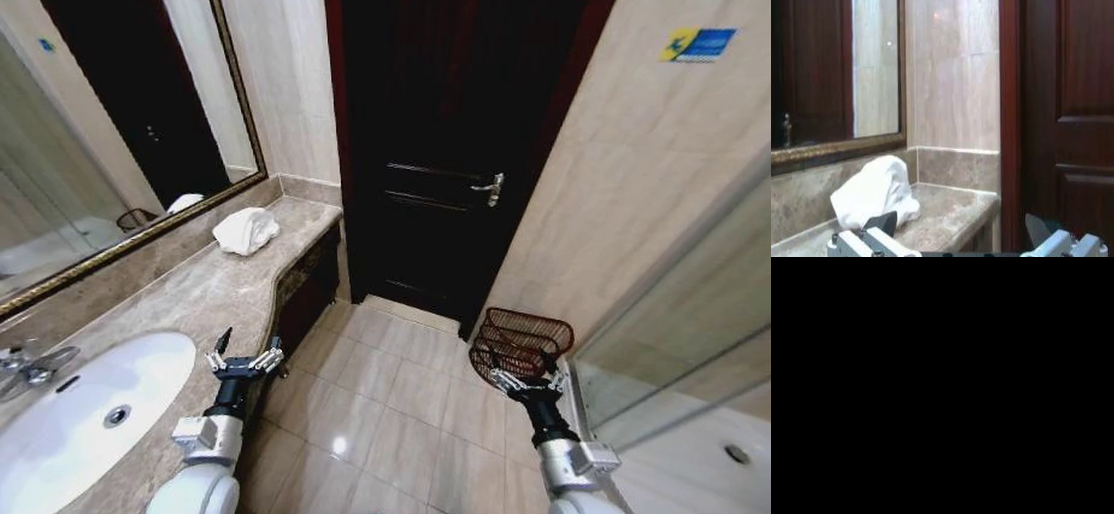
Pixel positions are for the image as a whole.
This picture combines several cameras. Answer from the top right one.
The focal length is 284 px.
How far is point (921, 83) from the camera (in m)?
1.25
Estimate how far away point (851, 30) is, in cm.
140.3
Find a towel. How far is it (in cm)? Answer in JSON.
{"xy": [875, 192], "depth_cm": 75.6}
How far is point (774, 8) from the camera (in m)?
1.75
